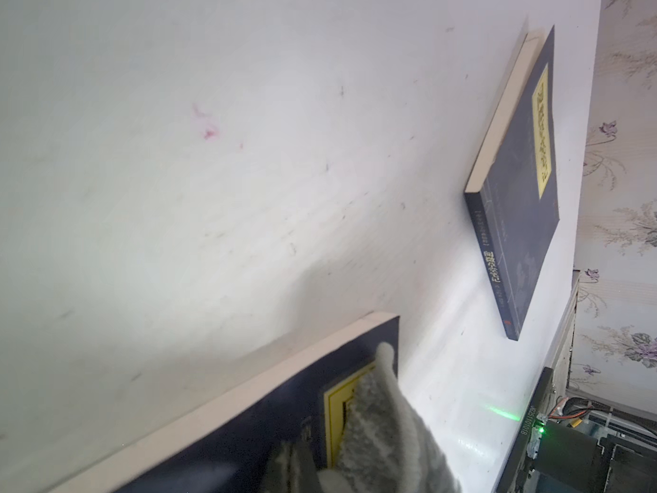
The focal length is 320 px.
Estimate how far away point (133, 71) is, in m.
0.063
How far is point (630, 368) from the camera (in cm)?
61.2
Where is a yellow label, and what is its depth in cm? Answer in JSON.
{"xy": [540, 94], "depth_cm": 20.8}
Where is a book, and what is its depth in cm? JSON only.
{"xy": [512, 185], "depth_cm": 20.1}
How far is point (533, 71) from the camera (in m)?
0.191
